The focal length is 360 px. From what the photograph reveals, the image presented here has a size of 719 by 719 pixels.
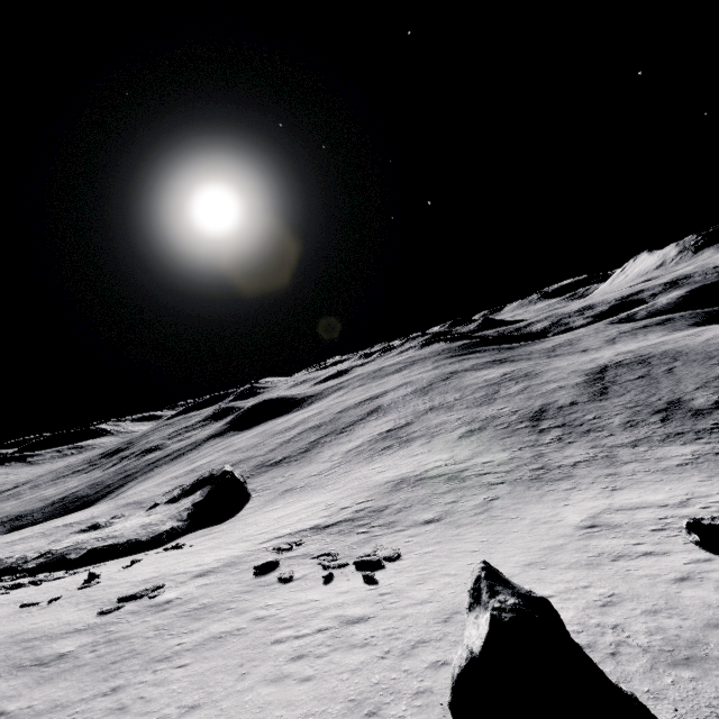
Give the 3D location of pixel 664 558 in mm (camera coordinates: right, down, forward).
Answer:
(10460, 6838, 12328)

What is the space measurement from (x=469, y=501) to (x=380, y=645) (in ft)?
46.9

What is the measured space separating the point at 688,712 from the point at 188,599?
1722 cm

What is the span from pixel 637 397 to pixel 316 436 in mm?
56023

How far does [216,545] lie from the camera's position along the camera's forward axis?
26516 millimetres

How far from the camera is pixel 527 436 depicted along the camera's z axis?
35.5 m

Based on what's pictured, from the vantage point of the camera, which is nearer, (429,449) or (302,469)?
(429,449)

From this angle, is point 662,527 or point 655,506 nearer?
point 662,527

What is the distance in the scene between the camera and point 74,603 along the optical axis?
722 inches

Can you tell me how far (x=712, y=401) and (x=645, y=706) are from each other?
3572cm

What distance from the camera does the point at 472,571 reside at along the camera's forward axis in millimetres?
7863

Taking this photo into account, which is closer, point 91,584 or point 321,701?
point 321,701

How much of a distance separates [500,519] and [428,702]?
1293cm

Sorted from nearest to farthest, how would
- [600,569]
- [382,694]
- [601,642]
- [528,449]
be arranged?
[382,694] < [601,642] < [600,569] < [528,449]

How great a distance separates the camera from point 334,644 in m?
10.3

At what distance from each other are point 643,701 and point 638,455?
926 inches

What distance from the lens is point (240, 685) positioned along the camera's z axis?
9312 mm

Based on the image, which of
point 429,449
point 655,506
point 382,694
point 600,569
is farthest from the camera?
point 429,449

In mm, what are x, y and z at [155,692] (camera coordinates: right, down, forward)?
(-5535, 9041, 9758)

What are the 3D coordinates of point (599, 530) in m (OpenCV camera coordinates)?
(10.41, 7.44, 15.60)

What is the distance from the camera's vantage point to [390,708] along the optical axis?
25.1 ft

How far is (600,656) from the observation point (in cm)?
813

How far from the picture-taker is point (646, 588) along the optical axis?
35.1 feet
